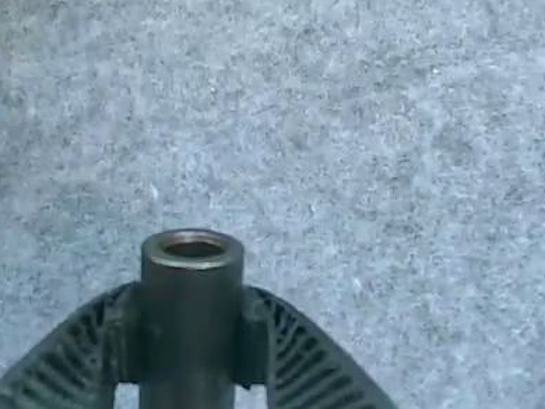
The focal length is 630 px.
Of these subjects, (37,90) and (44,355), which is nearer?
(44,355)

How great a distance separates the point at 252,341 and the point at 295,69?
9.4 cm

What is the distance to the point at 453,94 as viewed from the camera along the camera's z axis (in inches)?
6.95

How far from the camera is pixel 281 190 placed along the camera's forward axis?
0.596 ft

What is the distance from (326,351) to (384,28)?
0.359ft

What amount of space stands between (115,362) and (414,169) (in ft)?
0.330

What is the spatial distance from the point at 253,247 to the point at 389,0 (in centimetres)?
8.2

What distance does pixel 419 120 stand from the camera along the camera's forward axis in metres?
0.177

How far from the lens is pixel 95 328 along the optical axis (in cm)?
11.1

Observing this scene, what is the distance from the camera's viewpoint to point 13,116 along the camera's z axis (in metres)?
0.193

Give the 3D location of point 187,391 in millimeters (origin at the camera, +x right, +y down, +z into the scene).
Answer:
(-16, 35, 118)

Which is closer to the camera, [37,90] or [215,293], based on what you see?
[215,293]

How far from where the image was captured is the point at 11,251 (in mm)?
192

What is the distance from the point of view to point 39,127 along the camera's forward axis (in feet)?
0.629

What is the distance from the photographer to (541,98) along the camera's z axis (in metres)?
0.173

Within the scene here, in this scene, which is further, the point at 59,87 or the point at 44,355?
the point at 59,87

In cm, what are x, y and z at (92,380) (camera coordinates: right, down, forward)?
(-2.8, 2.7, 9.8)
